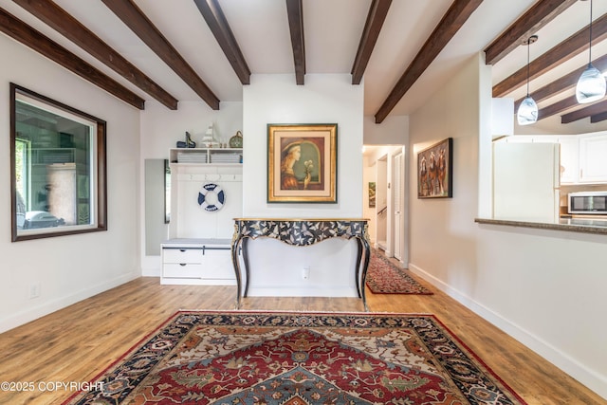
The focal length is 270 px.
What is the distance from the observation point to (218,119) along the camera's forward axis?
4082mm

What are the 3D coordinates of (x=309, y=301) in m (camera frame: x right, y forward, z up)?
(0.07, 3.06, -1.10)

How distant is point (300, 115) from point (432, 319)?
2520mm

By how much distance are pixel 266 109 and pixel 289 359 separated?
256cm

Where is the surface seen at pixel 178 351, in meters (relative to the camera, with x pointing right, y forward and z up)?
(-0.90, 1.99, -1.08)

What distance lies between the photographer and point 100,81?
10.1ft

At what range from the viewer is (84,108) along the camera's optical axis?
3129mm

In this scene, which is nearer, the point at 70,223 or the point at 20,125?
the point at 20,125

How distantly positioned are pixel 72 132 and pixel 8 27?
1.09 meters

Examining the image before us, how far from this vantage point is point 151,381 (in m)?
1.65

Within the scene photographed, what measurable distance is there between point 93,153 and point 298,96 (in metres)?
2.57

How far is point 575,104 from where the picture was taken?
3738 millimetres

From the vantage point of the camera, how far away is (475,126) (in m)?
2.76

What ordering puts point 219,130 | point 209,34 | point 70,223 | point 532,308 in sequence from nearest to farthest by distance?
point 532,308 → point 209,34 → point 70,223 → point 219,130

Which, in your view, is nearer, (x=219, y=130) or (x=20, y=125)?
(x=20, y=125)

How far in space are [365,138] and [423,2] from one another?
8.77ft

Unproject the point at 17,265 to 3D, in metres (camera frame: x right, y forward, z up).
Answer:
(-2.49, 2.40, -0.55)

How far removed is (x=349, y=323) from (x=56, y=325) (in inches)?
101

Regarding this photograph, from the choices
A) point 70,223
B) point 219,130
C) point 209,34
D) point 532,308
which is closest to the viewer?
point 532,308

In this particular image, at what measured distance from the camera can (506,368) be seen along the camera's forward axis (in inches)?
71.4

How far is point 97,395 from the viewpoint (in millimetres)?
1533

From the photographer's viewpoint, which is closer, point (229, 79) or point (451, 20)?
point (451, 20)

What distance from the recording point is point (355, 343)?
2.10 m
